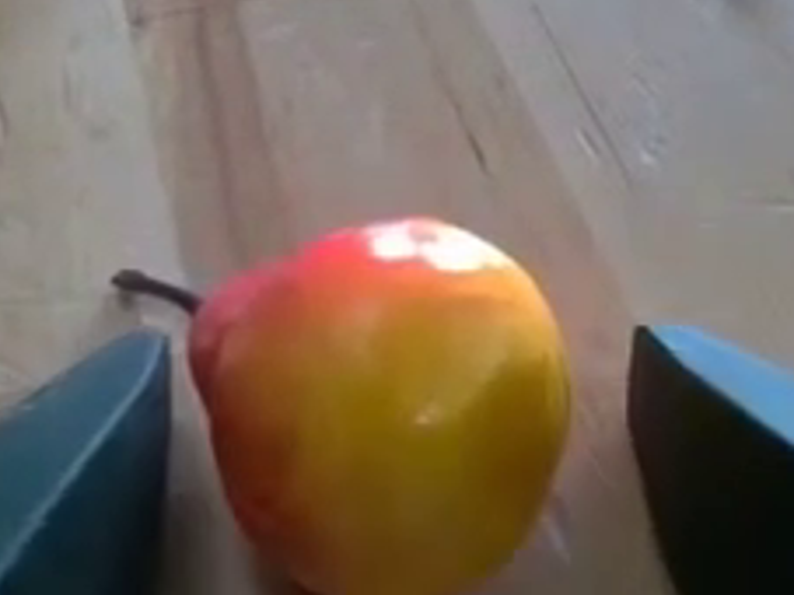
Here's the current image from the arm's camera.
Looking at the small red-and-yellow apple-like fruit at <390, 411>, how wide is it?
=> 31 millimeters
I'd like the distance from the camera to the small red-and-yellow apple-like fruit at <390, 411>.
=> 86 millimeters
